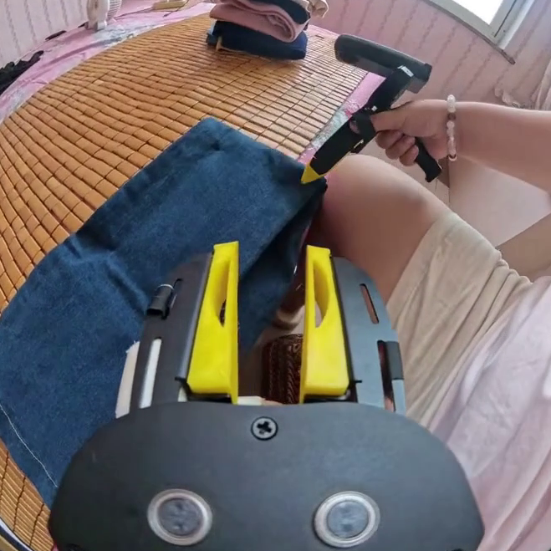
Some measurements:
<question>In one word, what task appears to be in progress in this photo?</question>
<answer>Folding</answer>
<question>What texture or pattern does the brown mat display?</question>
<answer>The mat has a grid-like pattern made up of many small rectangular tiles.</answer>
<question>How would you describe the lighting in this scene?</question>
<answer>The scene is brightly lit, with daylight entering through a window at the upper right.</answer>
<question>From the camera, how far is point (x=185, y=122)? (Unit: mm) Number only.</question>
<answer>365</answer>
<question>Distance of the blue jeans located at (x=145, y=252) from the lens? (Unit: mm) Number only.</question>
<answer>265</answer>
